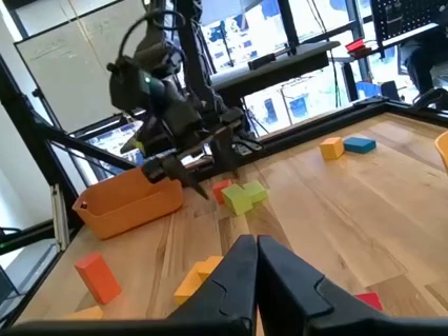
Q1. If the gripper were to line up with the red block at x=95, y=272, would it shift left or right?
A1. left

Q2. In the robot's wrist image, does the tool tip move up or down to aim at the red block at x=95, y=272?
A2. down

Q3. Tell me the distance between the camera and the red block at x=95, y=272. Measure in millimeters. Just the number.
A3. 436

